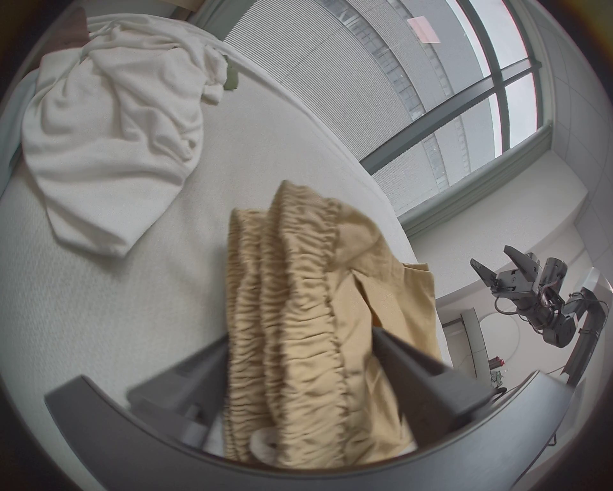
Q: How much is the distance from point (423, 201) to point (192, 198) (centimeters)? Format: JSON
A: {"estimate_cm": 196.1}
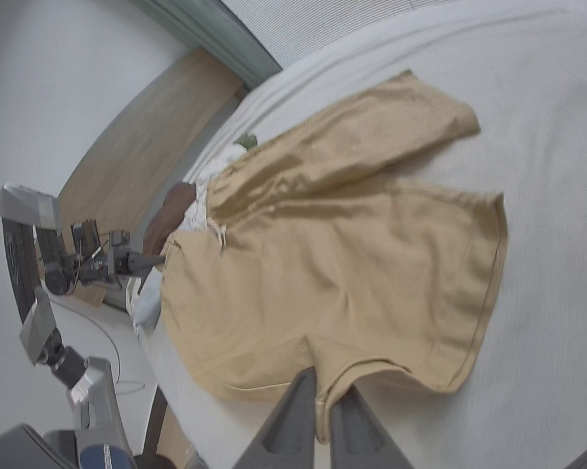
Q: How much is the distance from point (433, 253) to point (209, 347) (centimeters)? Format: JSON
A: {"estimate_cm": 24.5}
